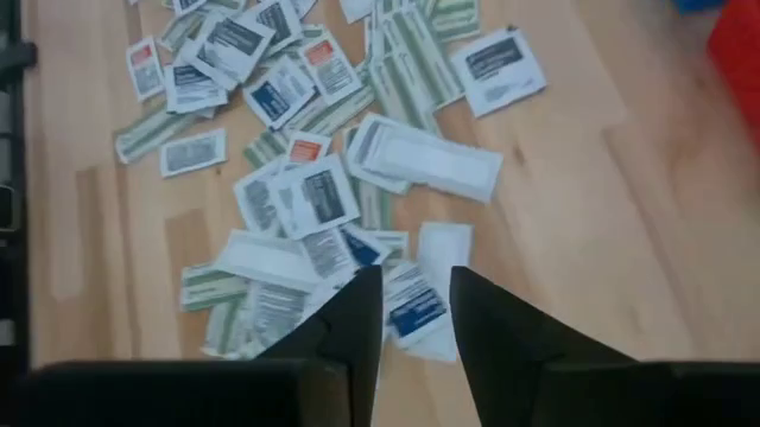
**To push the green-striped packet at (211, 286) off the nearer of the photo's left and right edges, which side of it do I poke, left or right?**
Right.

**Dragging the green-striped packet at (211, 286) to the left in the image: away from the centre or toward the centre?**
Away from the centre.

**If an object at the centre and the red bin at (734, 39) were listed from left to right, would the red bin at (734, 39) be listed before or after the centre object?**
After.

